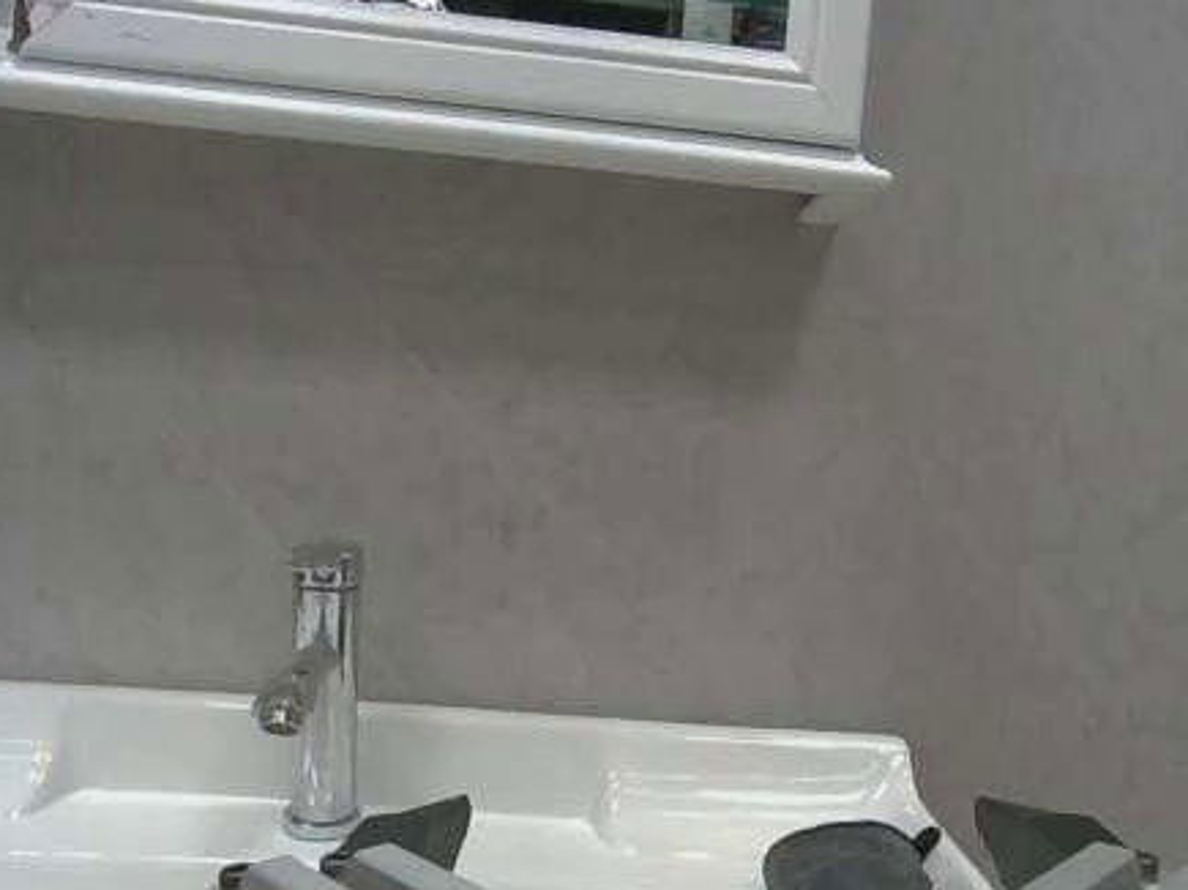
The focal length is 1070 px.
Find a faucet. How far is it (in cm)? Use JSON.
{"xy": [307, 702], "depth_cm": 59.2}
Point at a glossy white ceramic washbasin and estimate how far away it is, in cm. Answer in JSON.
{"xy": [20, 839], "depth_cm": 66.6}
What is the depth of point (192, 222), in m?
0.716
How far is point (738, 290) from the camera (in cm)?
75.5
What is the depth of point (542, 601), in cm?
77.3
